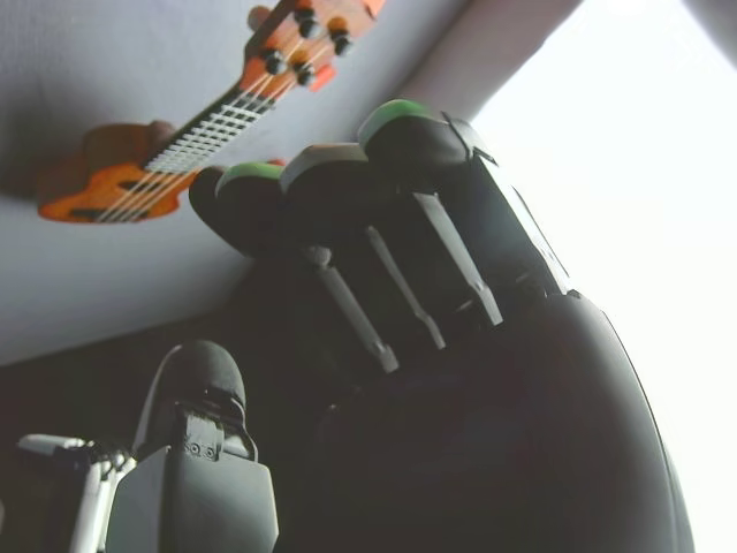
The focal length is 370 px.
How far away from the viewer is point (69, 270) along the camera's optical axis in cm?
42.6

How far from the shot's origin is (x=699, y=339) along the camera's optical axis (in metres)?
0.40

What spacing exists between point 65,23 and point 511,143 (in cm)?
40.0

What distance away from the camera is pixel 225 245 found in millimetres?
571

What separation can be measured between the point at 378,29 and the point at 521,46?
0.497ft

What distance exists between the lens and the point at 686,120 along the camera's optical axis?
345mm

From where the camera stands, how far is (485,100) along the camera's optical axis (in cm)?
42.3

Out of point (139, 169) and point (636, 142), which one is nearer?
point (139, 169)

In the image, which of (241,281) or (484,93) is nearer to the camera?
(484,93)

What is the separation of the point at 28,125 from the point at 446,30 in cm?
41.1

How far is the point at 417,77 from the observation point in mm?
461

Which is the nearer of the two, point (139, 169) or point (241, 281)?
point (139, 169)

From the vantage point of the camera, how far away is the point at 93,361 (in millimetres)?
603

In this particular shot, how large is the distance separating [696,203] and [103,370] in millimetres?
839

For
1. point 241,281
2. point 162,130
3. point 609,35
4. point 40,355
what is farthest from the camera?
point 241,281

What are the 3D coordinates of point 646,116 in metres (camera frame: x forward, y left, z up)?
(0.361, -0.250, 0.166)

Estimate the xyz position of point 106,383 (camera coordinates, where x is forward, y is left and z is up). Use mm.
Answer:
(603, 462, -157)

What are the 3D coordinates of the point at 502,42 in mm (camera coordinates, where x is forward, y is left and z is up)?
(401, -121, 264)

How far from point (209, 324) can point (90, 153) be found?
543mm

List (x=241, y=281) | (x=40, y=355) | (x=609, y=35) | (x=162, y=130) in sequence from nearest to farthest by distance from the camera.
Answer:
(x=162, y=130) < (x=609, y=35) < (x=40, y=355) < (x=241, y=281)

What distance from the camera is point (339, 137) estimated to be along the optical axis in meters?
0.49

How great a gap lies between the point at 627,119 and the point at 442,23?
0.22 m

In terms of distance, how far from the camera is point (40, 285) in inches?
16.46
